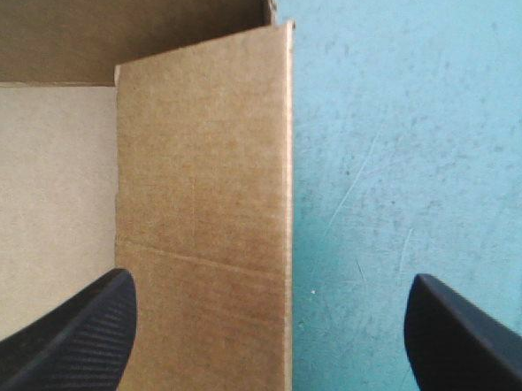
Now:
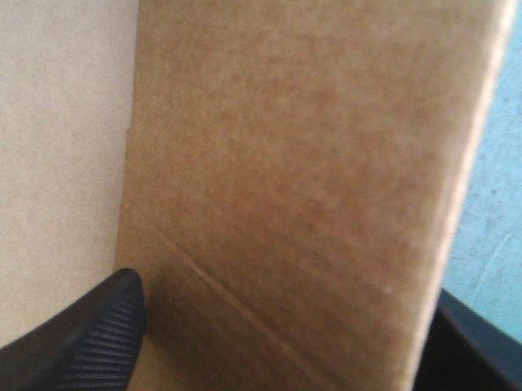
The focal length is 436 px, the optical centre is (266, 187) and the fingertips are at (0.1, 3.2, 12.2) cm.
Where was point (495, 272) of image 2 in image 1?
[410, 257]
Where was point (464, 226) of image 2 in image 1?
[381, 229]
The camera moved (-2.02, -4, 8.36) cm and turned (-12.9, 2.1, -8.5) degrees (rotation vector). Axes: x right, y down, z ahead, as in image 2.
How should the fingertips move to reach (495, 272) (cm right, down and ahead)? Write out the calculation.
Same point in image 1: (410, 257)
Lens distortion: small
Corrected for the turn = (410, 257) rotated by (12.9, -2.1, 8.5) degrees = (386, 177)
Disparity in x = 386 - 495 = -109 px
Pixels from centre = 386 - 266 = 120 px
Depth = (focal length × move right - pixels from centre × move ahead) / disparity = (436 × (-2.02) - 120 × 8.36) / (-109) = (-880.72 - 1003.2) / (-109) = -1883.92 / (-109) = 17.3 cm
Right of the camera = (x - centre x) × depth / focal length = (495 - 266) × 17.3 / 436 = 9.1 cm
Down from the camera = (y - centre y) × depth / focal length = (272 - 187) × 17.3 / 436 = 3.4 cm
Offset = (right, down, depth) - fingertips = (9.1, 3.4, 17.3) - (0.1, 3.2, 12.2) = (9.0, 0.2, 5.1) cm
Is that point where the fingertips would close? no
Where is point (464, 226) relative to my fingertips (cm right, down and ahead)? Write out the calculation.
Same point in image 1: (381, 229)
Lens distortion: small
Corrected for the turn = (381, 229) rotated by (12.9, -2.1, 8.5) degrees = (364, 146)
Disparity in x = 364 - 464 = -100 px
Pixels from centre = 364 - 266 = 98 px
Depth = (focal length × move right - pixels from centre × move ahead) / disparity = (436 × (-2.02) - 98 × 8.36) / (-100) = (-880.72 - 819.28) / (-100) = -1700 / (-100) = 17.0 cm
Right of the camera = (x - centre x) × depth / focal length = (464 - 266) × 17.0 / 436 = 7.7 cm
Down from the camera = (y - centre y) × depth / focal length = (226 - 187) × 17.0 / 436 = 1.5 cm
Offset = (right, down, depth) - fingertips = (7.7, 1.5, 17.0) - (0.1, 3.2, 12.2) = (7.6, -1.7, 4.8) cm
Is that point where the fingertips would close? no
